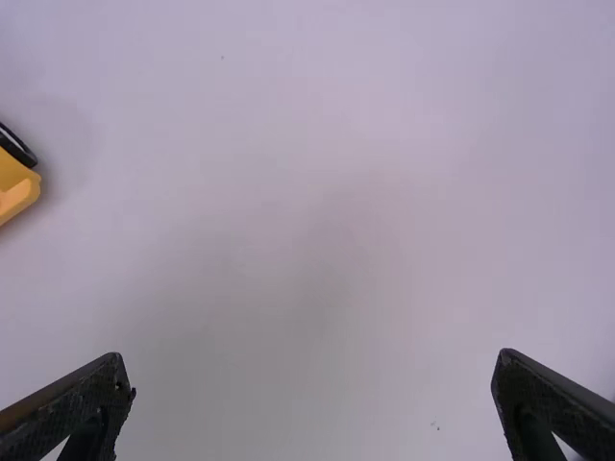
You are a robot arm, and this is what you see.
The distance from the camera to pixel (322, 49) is 197 mm.
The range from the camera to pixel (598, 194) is 252 mm.
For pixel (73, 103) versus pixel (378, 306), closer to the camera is pixel (73, 103).
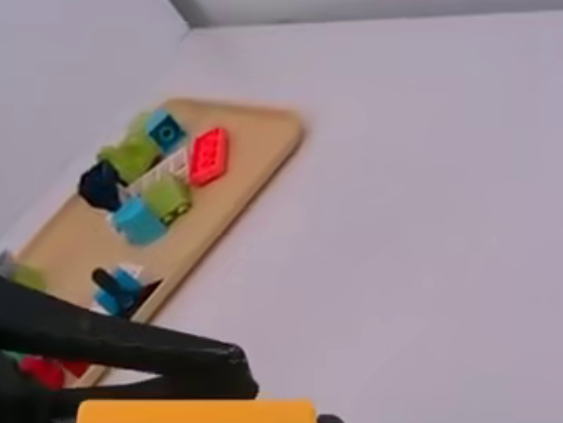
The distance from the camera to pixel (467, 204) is 387 mm.
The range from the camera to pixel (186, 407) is 87 mm.
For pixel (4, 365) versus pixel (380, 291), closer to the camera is pixel (4, 365).
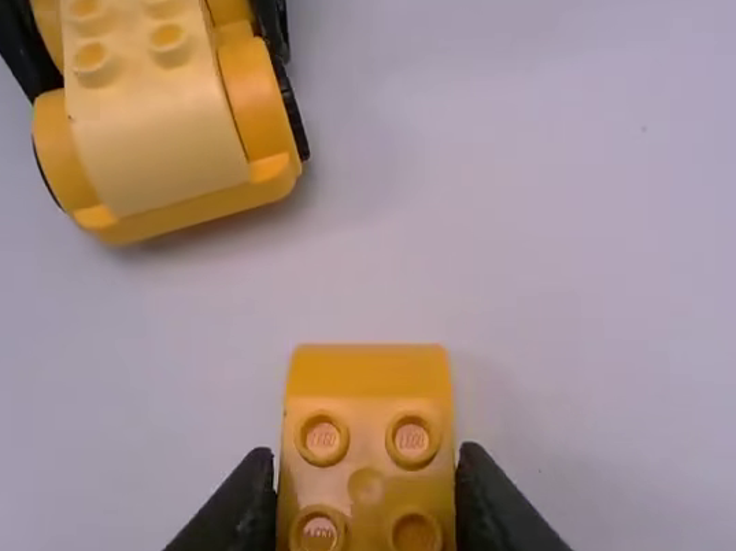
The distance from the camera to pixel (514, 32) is 175 mm.
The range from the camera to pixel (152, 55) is 114 mm.
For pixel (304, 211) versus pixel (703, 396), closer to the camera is pixel (703, 396).
